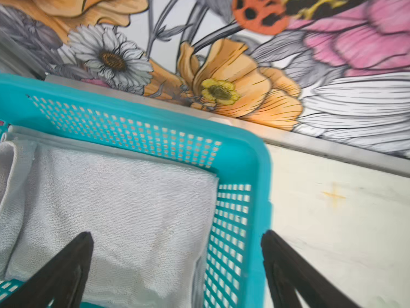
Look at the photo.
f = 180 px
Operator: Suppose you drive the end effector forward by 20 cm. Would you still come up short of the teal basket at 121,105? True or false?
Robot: false
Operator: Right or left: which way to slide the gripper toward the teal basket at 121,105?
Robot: left
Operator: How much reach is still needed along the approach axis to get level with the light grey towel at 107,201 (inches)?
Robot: 5
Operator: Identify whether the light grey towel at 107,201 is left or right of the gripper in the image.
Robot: left
